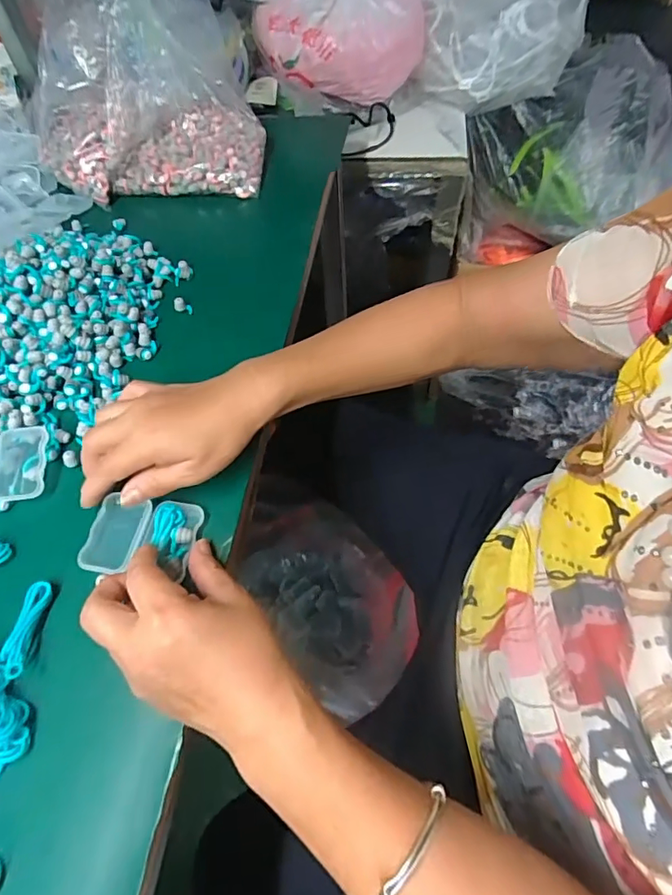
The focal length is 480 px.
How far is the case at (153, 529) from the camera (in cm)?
34.0
